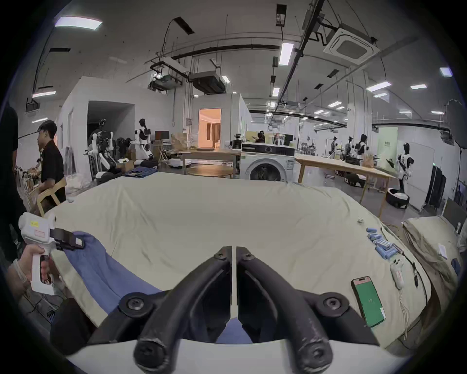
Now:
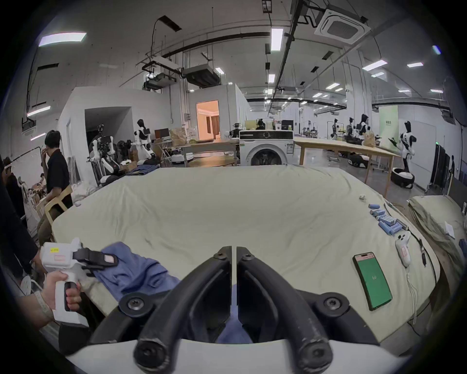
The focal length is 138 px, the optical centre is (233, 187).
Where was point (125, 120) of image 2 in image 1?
[127, 117]
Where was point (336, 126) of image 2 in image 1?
[335, 144]
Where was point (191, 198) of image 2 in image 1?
[191, 210]
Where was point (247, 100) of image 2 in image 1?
[249, 111]
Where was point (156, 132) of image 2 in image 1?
[156, 133]
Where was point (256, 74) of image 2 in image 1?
[261, 86]
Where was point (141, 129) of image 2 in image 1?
[142, 129]
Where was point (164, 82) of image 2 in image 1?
[170, 84]
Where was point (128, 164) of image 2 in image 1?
[125, 162]
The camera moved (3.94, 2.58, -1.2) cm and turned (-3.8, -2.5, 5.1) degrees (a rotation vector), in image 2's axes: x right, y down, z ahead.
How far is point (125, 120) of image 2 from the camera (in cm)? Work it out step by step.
Match in image 1: (127, 117)
Lens distortion: too large to triangulate
Depth ≈ 372.1 cm
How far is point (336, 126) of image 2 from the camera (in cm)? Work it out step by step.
Match in image 1: (335, 144)
Lens distortion: too large to triangulate
Depth ≈ 459.2 cm
